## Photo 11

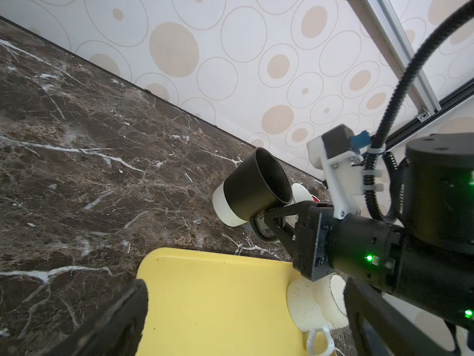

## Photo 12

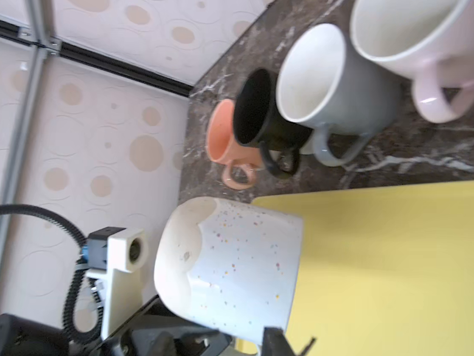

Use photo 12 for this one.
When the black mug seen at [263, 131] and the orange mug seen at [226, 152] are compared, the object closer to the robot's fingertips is the black mug.
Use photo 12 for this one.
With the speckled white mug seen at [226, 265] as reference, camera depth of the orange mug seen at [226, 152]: farther.
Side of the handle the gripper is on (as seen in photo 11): left
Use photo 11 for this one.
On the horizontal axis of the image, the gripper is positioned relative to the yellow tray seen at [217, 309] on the right.
